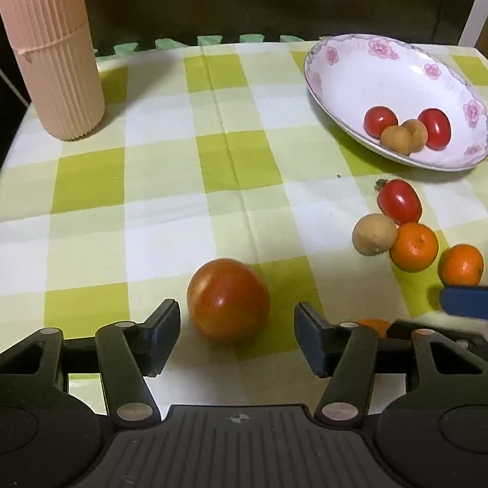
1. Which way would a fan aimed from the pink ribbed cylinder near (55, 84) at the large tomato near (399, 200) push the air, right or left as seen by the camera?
right
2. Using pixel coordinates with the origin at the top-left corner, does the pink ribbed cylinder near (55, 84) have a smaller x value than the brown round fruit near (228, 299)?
yes
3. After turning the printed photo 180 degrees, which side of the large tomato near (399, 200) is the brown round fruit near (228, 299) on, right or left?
right
